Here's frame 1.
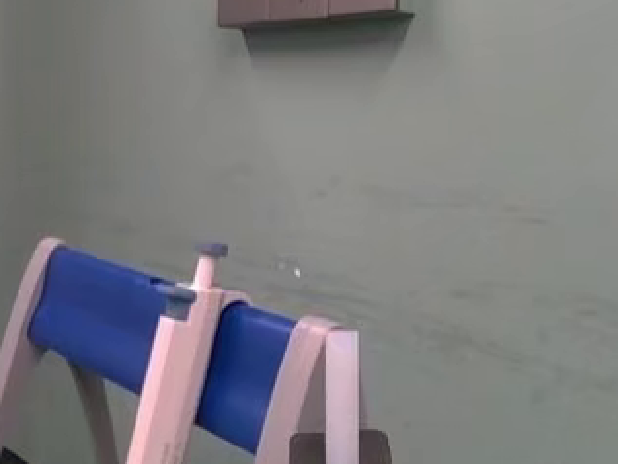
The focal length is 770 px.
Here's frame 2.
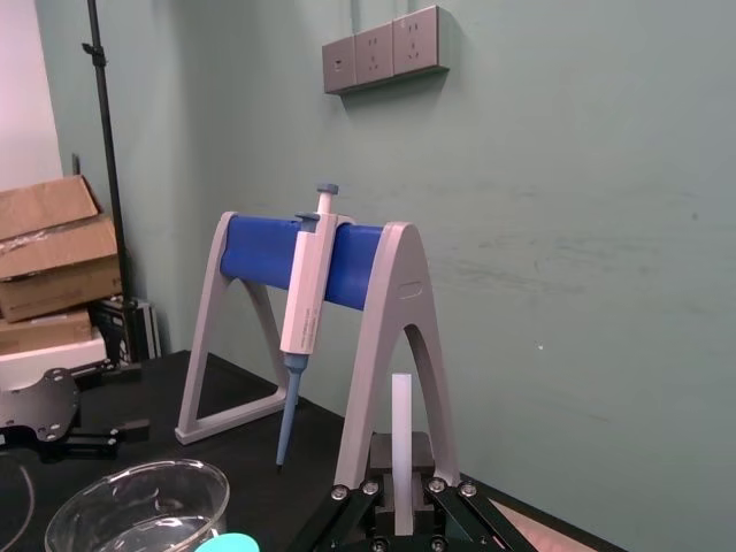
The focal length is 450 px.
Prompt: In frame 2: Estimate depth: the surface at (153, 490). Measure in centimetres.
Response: 30.0

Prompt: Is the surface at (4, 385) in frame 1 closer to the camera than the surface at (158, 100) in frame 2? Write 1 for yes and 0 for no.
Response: 1

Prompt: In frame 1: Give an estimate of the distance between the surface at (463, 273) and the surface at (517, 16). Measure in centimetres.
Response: 25.1

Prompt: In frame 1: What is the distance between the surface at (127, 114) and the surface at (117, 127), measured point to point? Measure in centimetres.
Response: 3.0

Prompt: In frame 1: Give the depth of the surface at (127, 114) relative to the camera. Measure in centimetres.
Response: 109.2

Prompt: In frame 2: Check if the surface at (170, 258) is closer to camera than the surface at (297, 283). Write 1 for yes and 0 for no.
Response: 0

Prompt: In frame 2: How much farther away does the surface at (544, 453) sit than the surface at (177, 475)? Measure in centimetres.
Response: 41.1

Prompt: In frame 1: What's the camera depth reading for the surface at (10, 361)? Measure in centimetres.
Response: 55.4

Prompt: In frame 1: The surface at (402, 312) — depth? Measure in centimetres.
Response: 81.3

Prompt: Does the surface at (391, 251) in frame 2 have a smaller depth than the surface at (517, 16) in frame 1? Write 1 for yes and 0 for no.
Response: 1

